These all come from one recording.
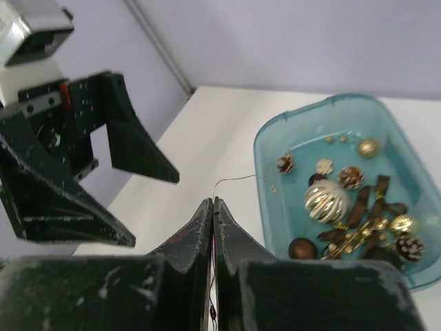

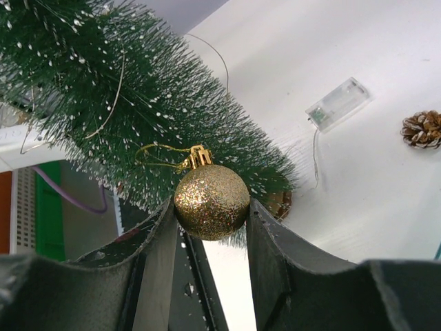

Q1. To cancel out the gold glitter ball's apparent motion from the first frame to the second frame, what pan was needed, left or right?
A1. Left

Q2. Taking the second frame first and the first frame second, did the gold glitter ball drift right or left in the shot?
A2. Right

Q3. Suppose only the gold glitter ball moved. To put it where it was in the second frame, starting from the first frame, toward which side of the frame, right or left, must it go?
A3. Left

